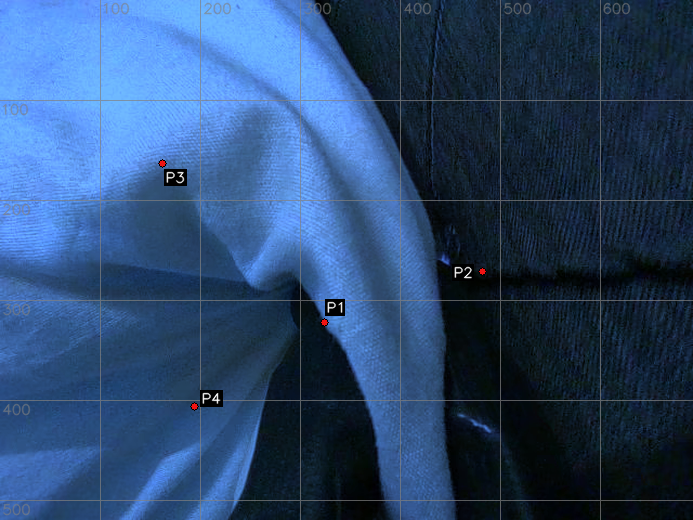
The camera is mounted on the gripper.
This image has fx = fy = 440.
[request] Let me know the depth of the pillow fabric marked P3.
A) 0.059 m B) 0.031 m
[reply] A
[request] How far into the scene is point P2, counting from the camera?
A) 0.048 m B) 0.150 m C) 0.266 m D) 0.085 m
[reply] D
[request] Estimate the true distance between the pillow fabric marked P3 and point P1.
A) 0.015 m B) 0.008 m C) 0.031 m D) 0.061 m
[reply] C
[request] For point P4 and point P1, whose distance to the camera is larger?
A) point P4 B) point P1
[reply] A
